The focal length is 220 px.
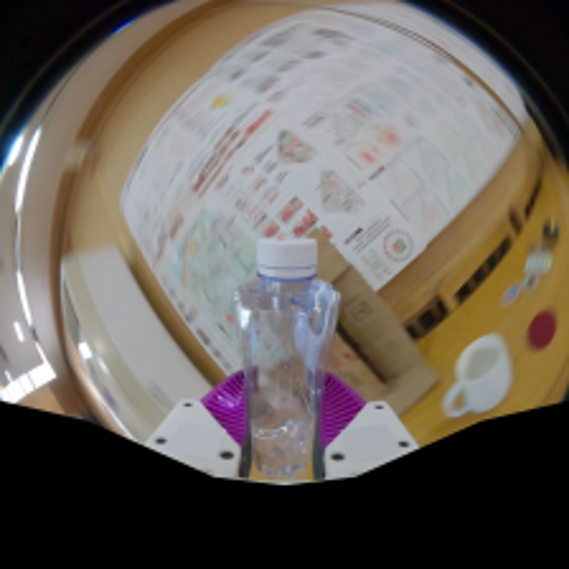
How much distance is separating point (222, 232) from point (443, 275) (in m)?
0.718

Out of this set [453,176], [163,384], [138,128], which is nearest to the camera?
[453,176]

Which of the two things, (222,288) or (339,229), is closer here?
(339,229)

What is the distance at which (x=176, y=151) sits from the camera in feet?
2.395

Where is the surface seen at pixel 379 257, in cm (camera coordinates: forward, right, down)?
(56.0, 25.6, -7.0)

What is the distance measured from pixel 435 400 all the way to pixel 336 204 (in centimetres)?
53.7

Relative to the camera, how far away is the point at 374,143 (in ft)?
1.641

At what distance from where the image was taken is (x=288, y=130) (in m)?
0.576

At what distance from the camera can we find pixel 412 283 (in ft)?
1.854

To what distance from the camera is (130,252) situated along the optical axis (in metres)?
0.943

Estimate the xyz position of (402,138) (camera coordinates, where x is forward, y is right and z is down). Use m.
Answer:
(0.464, 0.338, -0.417)

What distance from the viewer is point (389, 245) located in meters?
0.543

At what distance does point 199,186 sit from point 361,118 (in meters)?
0.610

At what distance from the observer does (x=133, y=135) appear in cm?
79.7

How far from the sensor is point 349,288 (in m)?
0.460

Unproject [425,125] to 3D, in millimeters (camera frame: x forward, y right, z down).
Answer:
(421, 420, -472)

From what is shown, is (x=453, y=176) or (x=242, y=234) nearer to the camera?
(x=453, y=176)

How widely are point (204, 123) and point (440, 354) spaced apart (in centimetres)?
108.5

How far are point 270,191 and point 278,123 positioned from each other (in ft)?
0.808

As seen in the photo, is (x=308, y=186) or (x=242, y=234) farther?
(x=242, y=234)

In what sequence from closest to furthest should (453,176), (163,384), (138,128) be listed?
(453,176) → (163,384) → (138,128)

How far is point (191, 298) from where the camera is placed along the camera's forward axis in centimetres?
83.6

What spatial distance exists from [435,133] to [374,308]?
1.849ft
